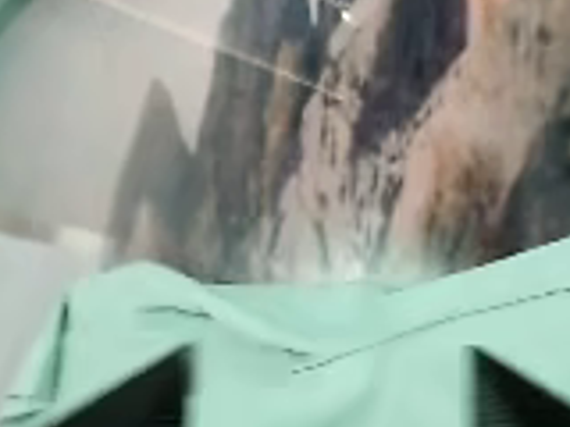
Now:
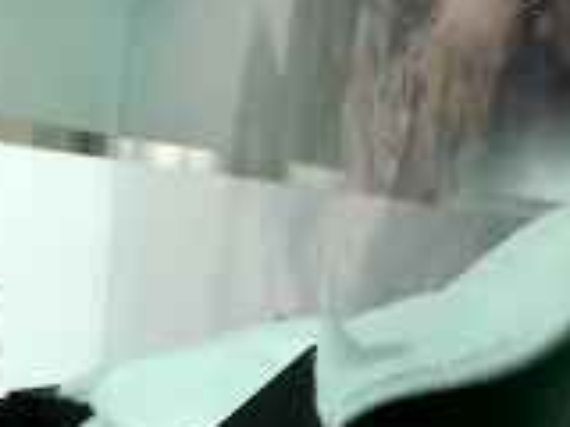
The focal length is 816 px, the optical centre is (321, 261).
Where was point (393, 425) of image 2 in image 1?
on the gripper
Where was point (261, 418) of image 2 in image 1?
on the gripper
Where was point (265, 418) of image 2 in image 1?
on the gripper
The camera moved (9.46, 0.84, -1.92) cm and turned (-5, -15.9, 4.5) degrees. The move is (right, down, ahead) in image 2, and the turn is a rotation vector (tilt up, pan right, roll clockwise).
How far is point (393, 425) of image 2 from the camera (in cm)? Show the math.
In image 1: it moves with the camera, so can't triangulate
Depth ≈ 15.0 cm
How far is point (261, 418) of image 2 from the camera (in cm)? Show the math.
In image 1: it moves with the camera, so can't triangulate
Depth ≈ 15.3 cm
